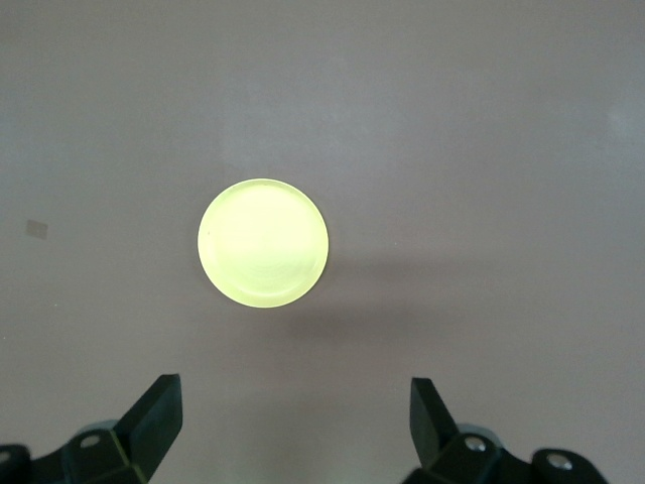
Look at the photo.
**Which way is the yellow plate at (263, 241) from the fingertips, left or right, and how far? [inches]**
left 3.0 in

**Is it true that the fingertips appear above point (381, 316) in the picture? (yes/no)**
no

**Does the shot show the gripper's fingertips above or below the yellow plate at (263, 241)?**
below

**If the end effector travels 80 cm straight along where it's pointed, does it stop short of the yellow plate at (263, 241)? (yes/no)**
no

